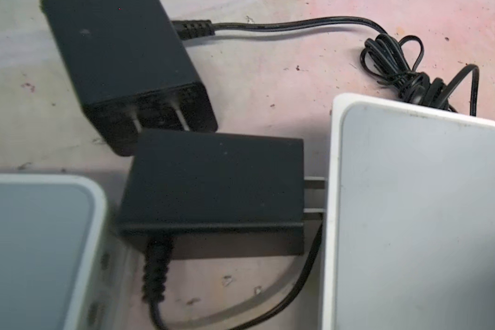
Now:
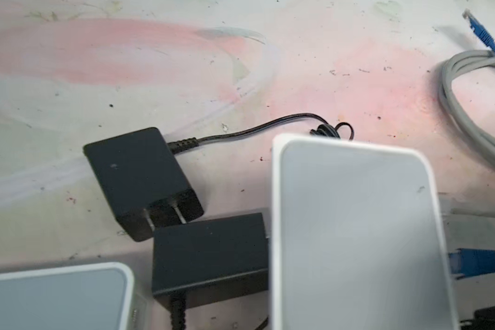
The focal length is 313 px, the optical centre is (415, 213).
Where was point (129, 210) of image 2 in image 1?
[105, 99]
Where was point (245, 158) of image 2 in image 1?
[277, 64]
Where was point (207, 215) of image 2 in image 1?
[223, 131]
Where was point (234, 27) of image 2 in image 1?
out of view
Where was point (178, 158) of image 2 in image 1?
[187, 47]
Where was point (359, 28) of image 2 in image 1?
out of view
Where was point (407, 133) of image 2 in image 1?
[482, 63]
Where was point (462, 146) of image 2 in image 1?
out of view
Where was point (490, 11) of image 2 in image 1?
out of view
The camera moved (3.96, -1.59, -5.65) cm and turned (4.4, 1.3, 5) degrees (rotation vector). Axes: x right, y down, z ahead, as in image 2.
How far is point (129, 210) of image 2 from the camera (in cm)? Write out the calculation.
Same point in image 1: (105, 99)
Lens distortion: small, but non-square pixels can throw off triangulation
Depth by eye ≈ 15.6 cm
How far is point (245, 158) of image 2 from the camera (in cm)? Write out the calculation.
Same point in image 1: (277, 64)
Lens distortion: small, but non-square pixels can throw off triangulation
Depth by eye ≈ 21.9 cm
